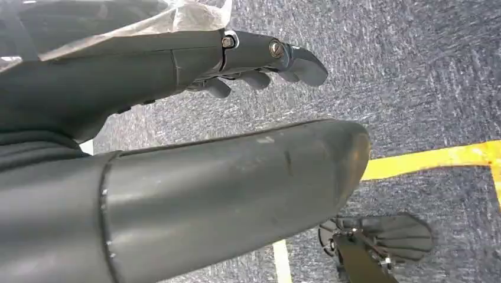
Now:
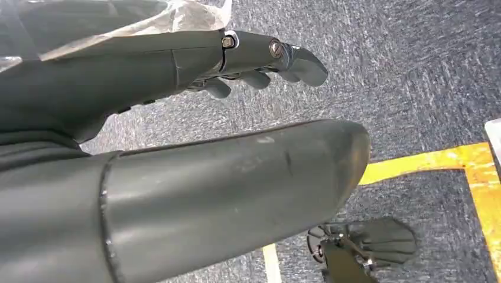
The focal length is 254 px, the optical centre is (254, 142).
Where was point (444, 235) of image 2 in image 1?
[464, 234]
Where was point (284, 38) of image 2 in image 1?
[300, 23]
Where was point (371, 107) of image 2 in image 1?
[391, 98]
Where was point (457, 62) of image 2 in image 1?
[489, 51]
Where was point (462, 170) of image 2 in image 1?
[488, 167]
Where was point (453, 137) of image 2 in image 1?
[479, 132]
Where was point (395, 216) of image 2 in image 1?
[412, 212]
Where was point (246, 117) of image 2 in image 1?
[258, 105]
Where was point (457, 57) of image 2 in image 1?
[489, 45]
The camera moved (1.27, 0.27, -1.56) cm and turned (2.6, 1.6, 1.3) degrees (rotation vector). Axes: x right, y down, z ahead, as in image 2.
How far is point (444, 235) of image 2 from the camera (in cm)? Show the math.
Match in image 1: (464, 234)
Lens distortion: small
Corrected for the turn = (464, 234) rotated by (-2.6, -1.6, -1.3) degrees = (458, 240)
Shift in x = 458 - 444 = 14 px
Pixels from centre = 458 - 254 = 204 px
Depth = (focal length * move right - pixels from centre * move ahead) / shift = (254 * 1.27 - 204 * (-1.56)) / 14 = (322.58 - (-318.24)) / 14 = 640.82 / 14 = 45.8 cm
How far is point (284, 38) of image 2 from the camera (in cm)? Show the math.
Match in image 1: (300, 23)
Lens distortion: small
Corrected for the turn = (300, 23) rotated by (-2.6, -1.6, -1.3) degrees = (289, 36)
Shift in x = 289 - 284 = 5 px, too small to triangulate
Depth ~ 66.7 cm
